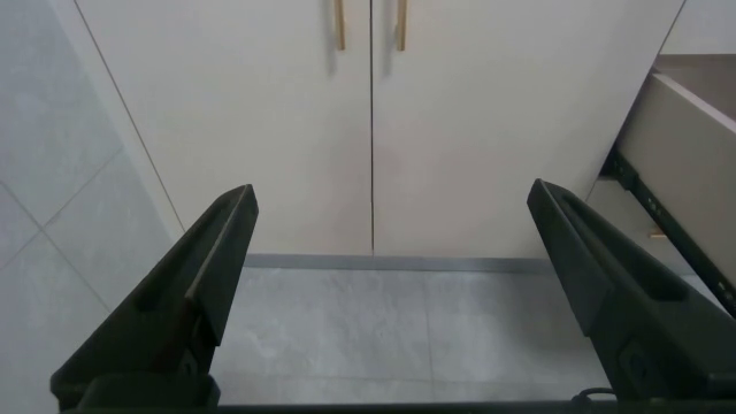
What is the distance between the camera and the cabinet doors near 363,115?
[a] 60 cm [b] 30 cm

[a] 60 cm

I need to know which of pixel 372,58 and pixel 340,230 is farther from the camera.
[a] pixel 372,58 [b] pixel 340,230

[b] pixel 340,230

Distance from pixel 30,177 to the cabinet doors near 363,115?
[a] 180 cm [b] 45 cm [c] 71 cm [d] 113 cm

[b] 45 cm

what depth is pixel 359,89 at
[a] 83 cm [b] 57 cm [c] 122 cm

[b] 57 cm

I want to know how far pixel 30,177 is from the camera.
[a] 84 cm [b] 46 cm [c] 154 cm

[b] 46 cm

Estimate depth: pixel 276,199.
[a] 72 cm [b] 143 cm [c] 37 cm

[a] 72 cm

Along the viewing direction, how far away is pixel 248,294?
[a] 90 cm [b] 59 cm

[a] 90 cm

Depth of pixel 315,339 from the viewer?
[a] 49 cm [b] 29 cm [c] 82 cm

[c] 82 cm

